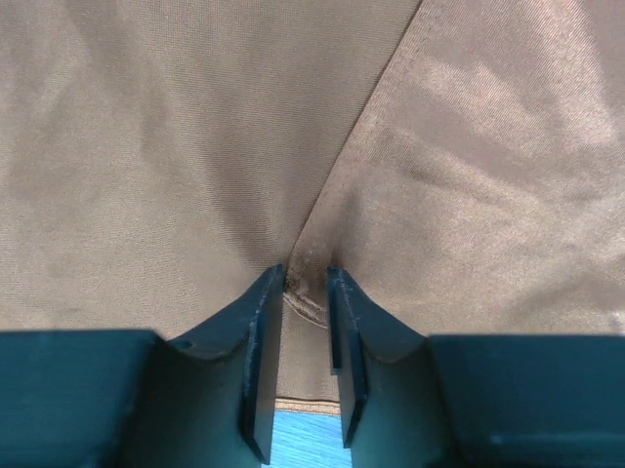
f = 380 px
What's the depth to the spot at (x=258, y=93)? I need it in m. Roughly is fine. roughly 0.13 m
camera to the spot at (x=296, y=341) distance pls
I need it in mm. roughly 164 mm
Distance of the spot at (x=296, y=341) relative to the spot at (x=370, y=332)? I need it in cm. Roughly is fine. roughly 9 cm
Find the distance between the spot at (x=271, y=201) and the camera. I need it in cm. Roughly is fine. roughly 14 cm
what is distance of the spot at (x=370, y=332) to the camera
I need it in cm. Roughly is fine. roughly 8 cm
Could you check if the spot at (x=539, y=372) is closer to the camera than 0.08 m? yes
